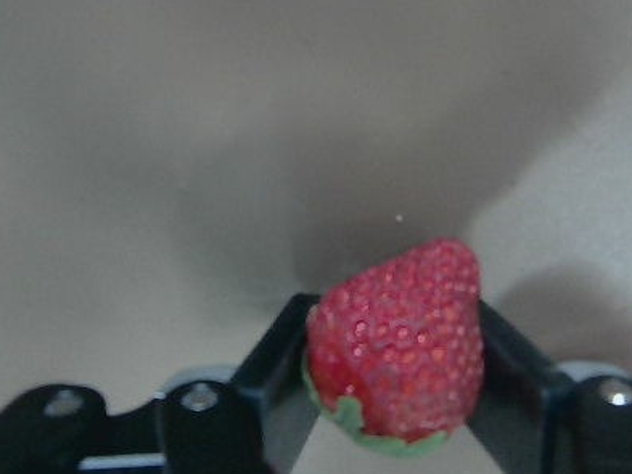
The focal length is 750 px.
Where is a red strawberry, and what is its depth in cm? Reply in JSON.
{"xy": [394, 343], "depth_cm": 12.3}
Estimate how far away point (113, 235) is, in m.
0.141
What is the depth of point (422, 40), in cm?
11.6
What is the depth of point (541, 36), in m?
0.114
